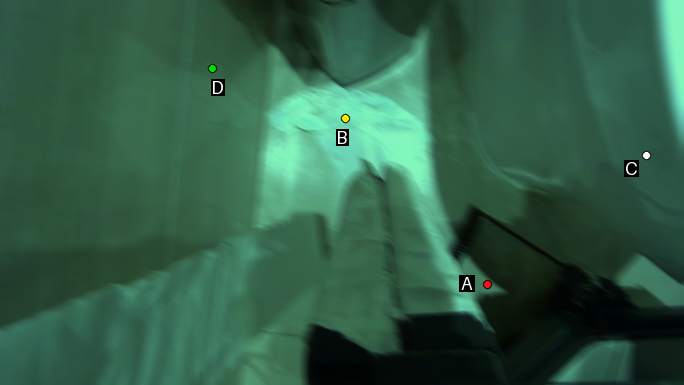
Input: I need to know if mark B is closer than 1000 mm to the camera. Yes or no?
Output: Yes
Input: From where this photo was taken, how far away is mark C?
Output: Estimated at 204 mm.
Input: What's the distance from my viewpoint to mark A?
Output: Roughly 577 mm.
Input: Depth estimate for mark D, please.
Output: It's about 390 mm away.
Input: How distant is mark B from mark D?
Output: Estimated: 246 mm.
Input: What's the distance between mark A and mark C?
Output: It comes to 414 mm.
